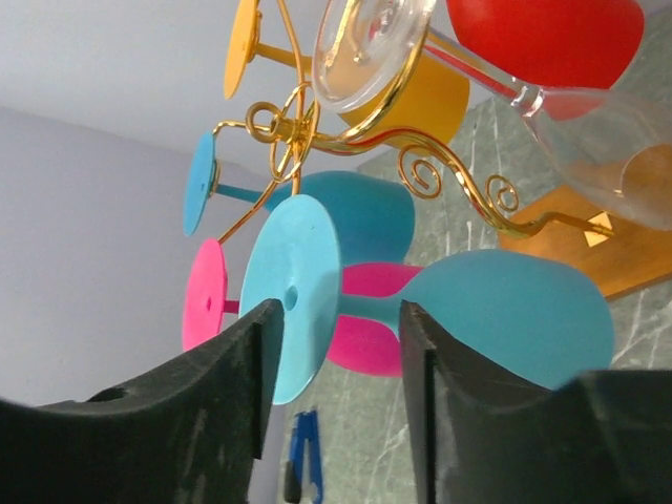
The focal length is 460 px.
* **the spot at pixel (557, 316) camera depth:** 8.0 inches.
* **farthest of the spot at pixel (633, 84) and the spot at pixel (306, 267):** The spot at pixel (633, 84).
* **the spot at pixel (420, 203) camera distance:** 26.2 inches.
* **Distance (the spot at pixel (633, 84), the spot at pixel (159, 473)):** 19.5 inches.
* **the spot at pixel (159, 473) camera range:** 2.4 inches.
